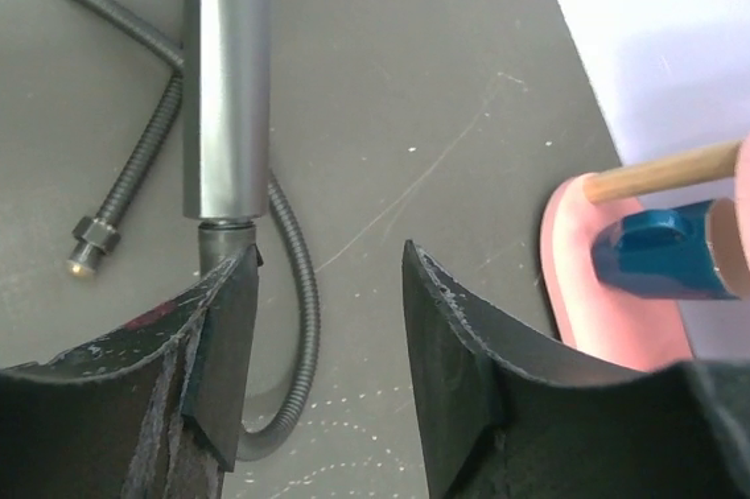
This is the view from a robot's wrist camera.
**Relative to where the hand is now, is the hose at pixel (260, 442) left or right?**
left

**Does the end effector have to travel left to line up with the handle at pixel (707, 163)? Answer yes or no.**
No

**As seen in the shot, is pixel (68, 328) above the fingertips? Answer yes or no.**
No

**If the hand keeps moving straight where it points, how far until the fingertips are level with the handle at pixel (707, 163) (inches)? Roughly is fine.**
8

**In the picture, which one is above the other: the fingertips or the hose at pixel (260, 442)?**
The fingertips

